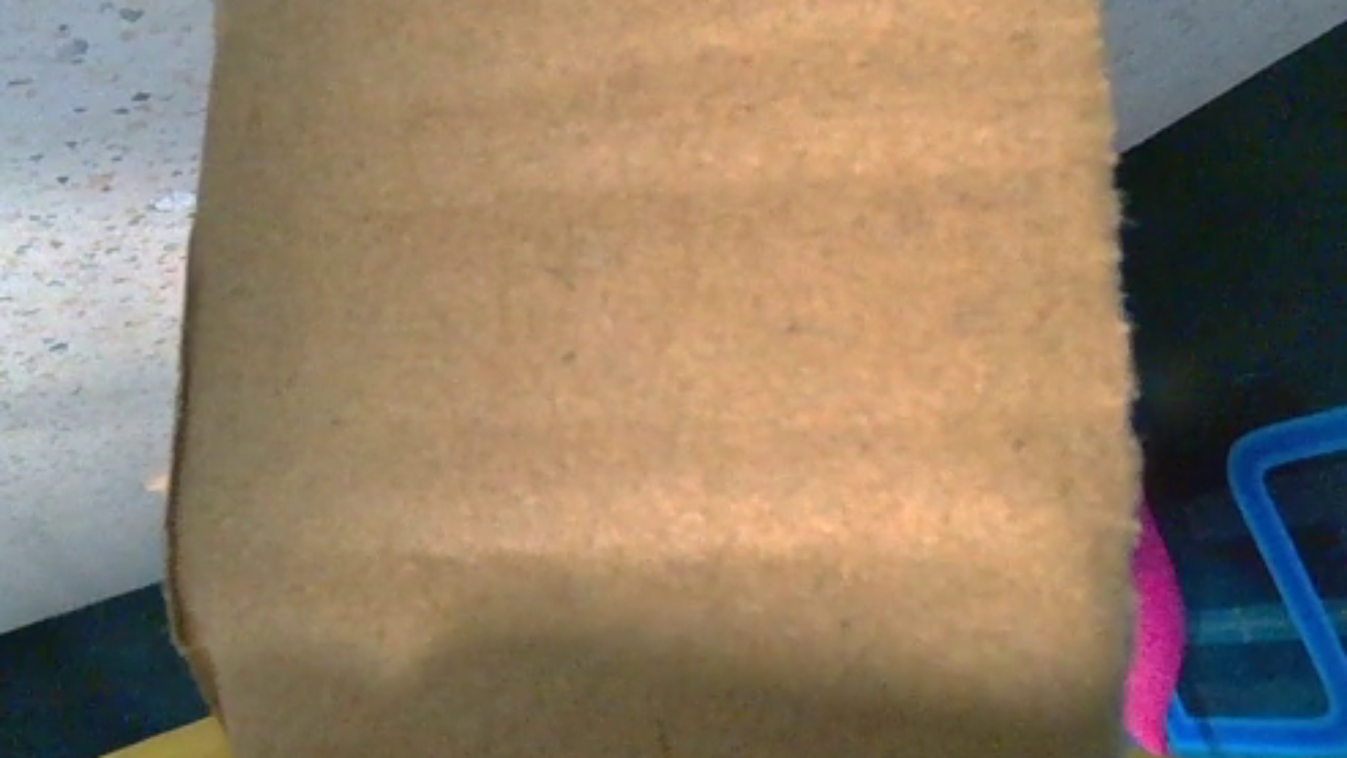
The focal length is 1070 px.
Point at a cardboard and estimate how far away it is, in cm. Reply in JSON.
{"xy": [653, 505], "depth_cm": 5.8}
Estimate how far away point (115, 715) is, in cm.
77.2
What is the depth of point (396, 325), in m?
0.060
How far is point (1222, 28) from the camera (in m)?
0.347
